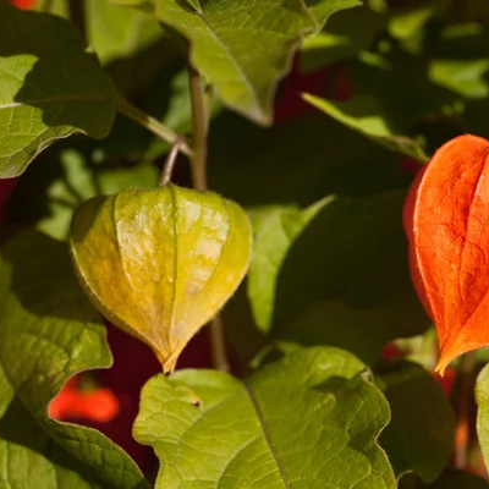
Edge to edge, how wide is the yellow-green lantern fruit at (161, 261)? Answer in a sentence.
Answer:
Edge to edge, the yellow-green lantern fruit at (161, 261) spans 4.2 cm.
